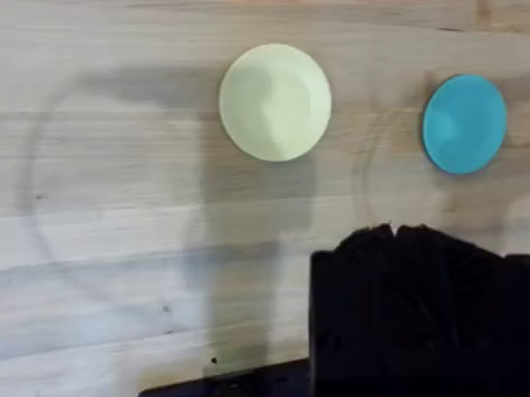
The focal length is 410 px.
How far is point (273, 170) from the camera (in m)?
0.431
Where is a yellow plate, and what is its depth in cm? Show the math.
Pixel: (276, 95)
Endpoints: (275, 44), (275, 161)
Size in the image = 161 - 44 = 117 px
Actual size ~ 11.5 cm
Depth = focal length * actual size / size in the image = 410 * 11.5 / 117 = 40.3 cm
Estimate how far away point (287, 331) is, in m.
0.474
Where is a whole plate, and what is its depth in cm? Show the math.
Pixel: (464, 115)
Endpoints: (464, 75), (464, 173)
Size in the image = 173 - 75 = 98 px
Actual size ~ 11.4 cm
Depth = focal length * actual size / size in the image = 410 * 11.4 / 98 = 47.7 cm
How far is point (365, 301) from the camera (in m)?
0.141
